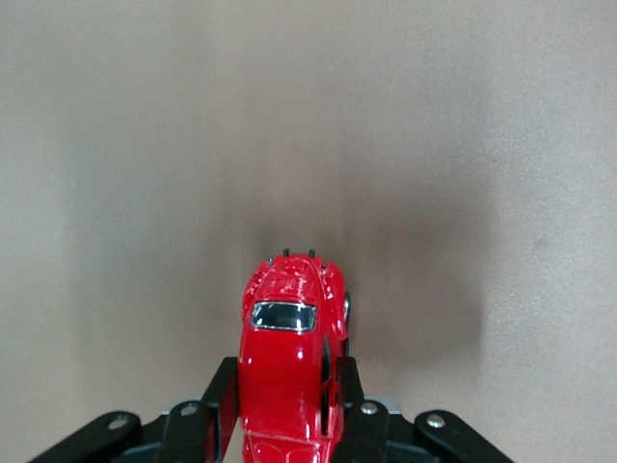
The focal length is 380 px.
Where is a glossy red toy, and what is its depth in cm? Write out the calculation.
Position in the image: (296, 299)
Edges: (239, 355), (336, 359)
Size in the image = √((336 - 239)² + (359 - 355)²) = 97 px
Real size ≈ 3.8 cm
Depth = focal length · real size / size in the image = 380 · 3.8 / 97 = 14.9 cm
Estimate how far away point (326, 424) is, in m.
0.142
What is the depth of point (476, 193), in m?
0.148
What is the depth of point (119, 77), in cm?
18.5
